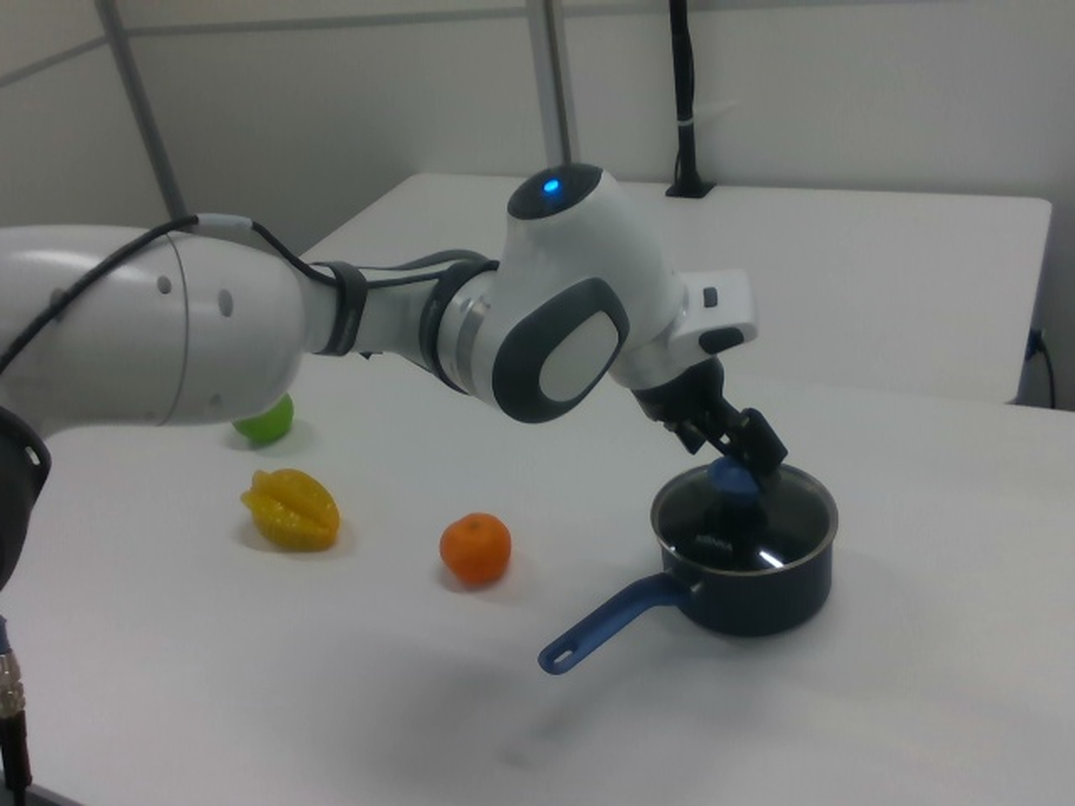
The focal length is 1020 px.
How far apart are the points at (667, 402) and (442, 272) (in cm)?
20.5
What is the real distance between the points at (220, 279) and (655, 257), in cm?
31.6
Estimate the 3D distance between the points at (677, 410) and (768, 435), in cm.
7.7
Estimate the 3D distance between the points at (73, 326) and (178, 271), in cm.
6.2
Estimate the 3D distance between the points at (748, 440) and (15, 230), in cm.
53.6
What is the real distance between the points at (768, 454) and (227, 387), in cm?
46.4
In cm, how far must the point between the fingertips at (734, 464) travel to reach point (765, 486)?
5.1
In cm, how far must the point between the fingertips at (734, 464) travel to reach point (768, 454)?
8.3
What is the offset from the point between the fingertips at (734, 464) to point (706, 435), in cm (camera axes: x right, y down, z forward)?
-3.8, -2.8, -7.5
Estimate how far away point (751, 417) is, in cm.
81.1
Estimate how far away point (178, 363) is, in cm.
53.5
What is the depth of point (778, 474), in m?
0.872
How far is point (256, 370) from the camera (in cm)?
56.0
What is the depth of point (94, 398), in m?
0.524
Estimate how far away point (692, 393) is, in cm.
80.5
